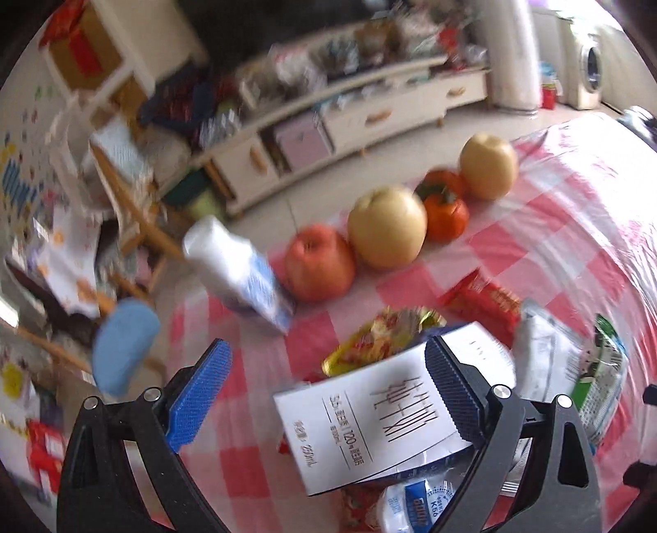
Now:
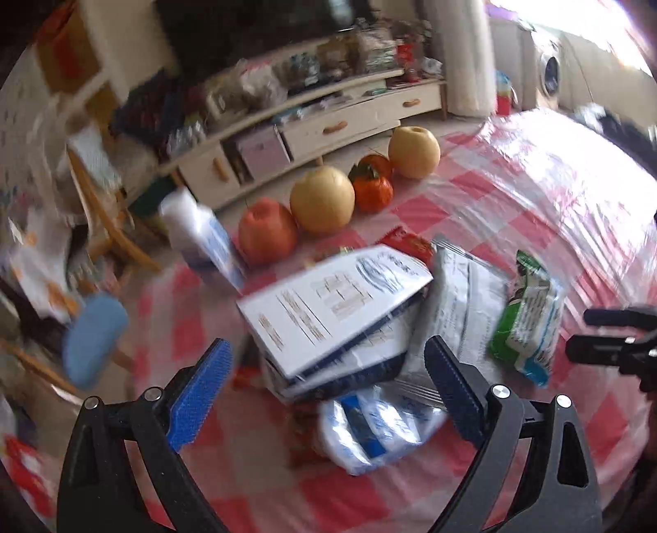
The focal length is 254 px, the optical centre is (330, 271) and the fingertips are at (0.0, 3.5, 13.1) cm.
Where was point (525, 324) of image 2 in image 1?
[591, 406]
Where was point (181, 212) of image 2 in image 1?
[213, 252]
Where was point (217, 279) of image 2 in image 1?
[259, 322]
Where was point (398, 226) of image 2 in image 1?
[476, 268]
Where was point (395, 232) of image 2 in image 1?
[473, 278]
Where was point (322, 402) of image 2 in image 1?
[384, 487]
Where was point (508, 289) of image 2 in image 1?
[581, 361]
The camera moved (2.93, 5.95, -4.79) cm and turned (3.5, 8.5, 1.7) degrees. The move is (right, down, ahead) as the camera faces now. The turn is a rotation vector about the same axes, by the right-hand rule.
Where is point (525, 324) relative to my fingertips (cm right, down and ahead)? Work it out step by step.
In image 1: (591, 406)
Lens distortion: too large to triangulate
Depth by eye ≈ 15.4 cm
Right of the camera ≈ 15.5 cm
Down from the camera ≈ 4.2 cm
Offset = (right, down, depth) - fingertips = (15.5, 4.2, 15.4) - (0.0, 3.5, 13.1) = (15.5, 0.7, 2.3) cm
Between the fingers? no
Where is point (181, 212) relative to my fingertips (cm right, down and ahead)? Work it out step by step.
In image 1: (213, 252)
Lens distortion: too large to triangulate
Depth by eye ≈ 22.1 cm
Right of the camera ≈ -15.1 cm
Down from the camera ≈ -6.0 cm
Offset = (right, down, depth) - fingertips = (-15.1, -6.0, 22.1) - (0.0, 3.5, 13.1) = (-15.1, -9.5, 9.0) cm
Between the fingers? no
